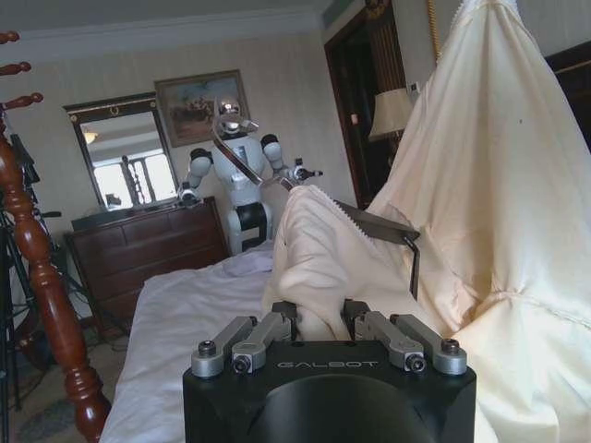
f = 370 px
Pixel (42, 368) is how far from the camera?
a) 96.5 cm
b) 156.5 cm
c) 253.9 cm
c

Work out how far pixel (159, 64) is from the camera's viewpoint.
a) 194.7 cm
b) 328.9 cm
b

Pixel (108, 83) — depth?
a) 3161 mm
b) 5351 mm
a

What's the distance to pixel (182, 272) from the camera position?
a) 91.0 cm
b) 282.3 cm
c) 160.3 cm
c

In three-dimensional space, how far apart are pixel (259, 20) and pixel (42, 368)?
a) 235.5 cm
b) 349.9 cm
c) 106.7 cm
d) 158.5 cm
b

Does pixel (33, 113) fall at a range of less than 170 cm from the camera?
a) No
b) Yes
a

